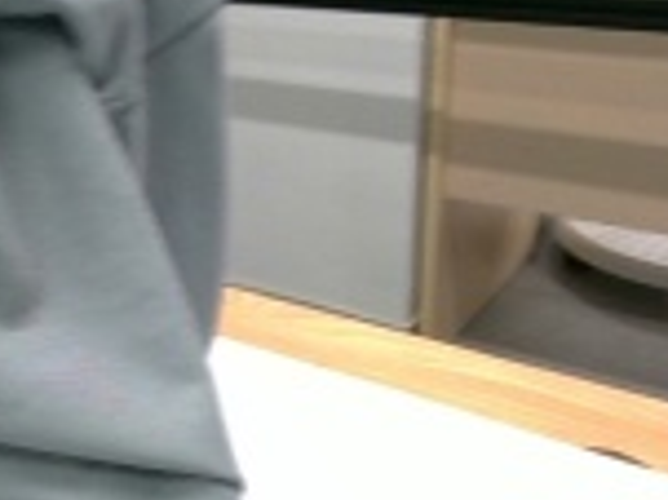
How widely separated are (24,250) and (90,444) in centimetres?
4.2

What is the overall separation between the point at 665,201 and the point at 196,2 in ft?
4.393

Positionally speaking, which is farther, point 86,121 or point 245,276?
point 245,276

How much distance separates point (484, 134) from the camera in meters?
1.537

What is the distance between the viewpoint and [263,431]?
464 mm

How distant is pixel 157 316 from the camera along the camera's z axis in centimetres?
19.6

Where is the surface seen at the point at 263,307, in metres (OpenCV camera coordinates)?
(-0.048, 0.037, 0.630)

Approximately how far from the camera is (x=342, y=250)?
168.1cm

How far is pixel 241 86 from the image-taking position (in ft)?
5.352

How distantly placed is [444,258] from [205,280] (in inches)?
56.98

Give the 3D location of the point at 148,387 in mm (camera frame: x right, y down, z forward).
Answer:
(-38, 28, 193)

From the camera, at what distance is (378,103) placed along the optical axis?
61.13 inches

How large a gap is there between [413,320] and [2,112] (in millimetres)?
1515

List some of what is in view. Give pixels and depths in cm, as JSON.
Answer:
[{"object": "garment", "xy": [6, 272], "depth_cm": 18.6}]

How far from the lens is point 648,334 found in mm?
1852

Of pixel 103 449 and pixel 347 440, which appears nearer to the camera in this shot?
pixel 103 449

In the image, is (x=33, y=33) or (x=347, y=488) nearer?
(x=33, y=33)

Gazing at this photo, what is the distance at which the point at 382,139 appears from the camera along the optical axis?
157.0cm
